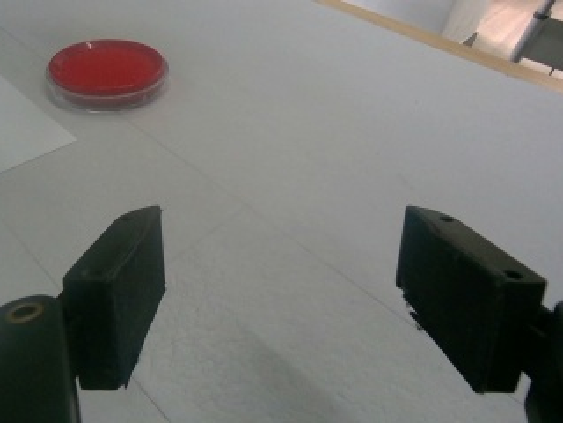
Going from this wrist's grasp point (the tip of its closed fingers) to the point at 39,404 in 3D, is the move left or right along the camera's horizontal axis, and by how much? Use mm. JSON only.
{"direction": "left", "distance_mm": 28}

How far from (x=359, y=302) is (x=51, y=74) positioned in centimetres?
22.8

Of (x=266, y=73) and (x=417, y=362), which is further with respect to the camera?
(x=266, y=73)

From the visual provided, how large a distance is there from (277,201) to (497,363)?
14.0 centimetres

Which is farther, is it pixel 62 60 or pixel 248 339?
pixel 62 60

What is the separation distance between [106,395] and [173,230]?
77 millimetres

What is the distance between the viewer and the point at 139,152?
21.2 cm

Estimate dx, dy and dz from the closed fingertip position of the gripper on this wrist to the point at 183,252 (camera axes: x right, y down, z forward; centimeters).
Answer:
(-4.3, 1.0, 5.7)

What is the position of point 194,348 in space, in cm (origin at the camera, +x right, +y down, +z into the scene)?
(-3.3, 5.1, 14.0)

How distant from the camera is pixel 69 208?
0.18 metres

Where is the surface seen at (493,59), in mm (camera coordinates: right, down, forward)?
(235, -170, 448)

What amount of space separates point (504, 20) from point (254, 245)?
2.98 m

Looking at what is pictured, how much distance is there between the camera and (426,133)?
0.27m

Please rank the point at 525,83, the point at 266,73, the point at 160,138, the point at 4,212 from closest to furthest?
the point at 4,212
the point at 160,138
the point at 266,73
the point at 525,83

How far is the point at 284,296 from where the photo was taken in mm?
162

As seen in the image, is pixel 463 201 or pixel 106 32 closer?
pixel 463 201

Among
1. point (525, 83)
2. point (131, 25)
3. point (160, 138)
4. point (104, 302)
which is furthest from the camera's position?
point (525, 83)

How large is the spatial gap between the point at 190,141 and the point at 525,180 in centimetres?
20.8

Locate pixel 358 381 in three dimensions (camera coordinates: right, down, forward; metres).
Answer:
(0.028, 0.062, 0.143)

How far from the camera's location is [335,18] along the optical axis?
408 millimetres

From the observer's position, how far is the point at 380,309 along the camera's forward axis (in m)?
0.17

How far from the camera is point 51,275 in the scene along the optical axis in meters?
0.15

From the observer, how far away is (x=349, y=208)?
0.679ft

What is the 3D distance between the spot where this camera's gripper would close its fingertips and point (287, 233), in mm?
75

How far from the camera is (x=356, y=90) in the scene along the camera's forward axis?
301 millimetres

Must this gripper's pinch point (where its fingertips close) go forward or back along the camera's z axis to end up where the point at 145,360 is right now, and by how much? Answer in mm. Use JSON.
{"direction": "forward", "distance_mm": 21}

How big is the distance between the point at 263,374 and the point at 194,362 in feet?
0.08
